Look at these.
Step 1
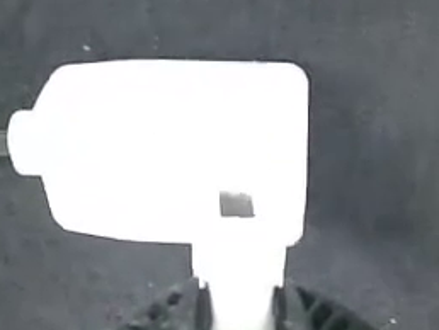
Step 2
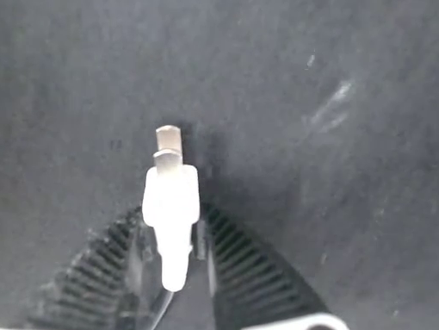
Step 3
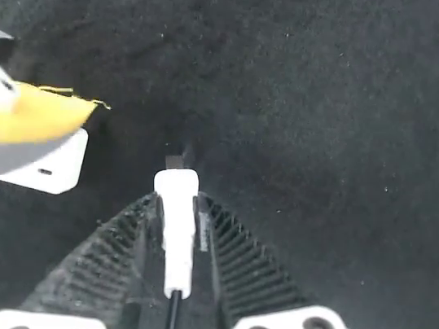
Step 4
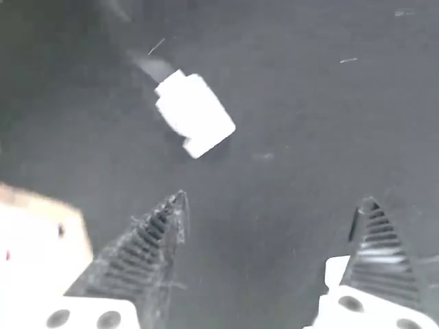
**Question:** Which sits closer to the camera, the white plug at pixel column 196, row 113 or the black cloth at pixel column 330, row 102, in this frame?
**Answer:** the white plug

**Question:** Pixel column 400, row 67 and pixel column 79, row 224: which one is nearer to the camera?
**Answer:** pixel column 79, row 224

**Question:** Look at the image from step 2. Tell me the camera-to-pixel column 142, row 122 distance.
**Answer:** 10.8 centimeters

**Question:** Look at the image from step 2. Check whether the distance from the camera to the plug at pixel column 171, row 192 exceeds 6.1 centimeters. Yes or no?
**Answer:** yes

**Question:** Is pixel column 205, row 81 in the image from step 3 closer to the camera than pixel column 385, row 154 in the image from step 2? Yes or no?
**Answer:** no

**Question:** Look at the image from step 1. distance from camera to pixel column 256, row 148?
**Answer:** 12.6 centimeters

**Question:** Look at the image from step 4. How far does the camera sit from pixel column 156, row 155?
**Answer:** 23.2 centimeters

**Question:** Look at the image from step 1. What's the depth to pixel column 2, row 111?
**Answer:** 15.3 centimeters

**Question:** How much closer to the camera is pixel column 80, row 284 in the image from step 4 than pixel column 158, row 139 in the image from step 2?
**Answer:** 2.8 centimeters

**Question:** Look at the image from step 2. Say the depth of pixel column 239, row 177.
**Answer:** 11.6 centimeters

